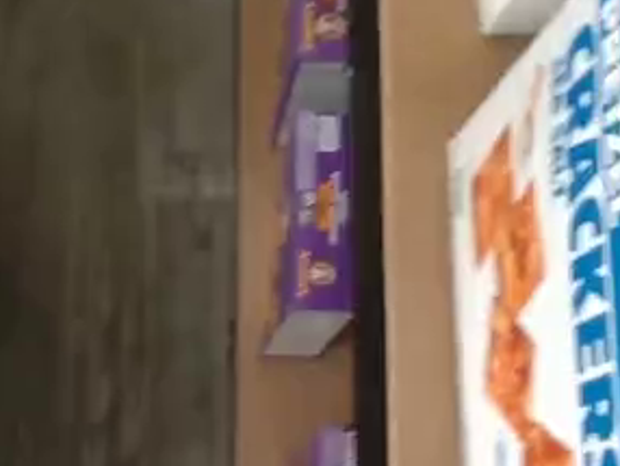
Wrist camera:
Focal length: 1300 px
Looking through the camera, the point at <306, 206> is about 86.4 cm away.
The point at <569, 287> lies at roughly 28.7 cm from the camera.
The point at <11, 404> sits 107.4 cm from the camera.
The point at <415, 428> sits 38.3 cm from the camera.
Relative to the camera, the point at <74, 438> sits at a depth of 107.3 cm.
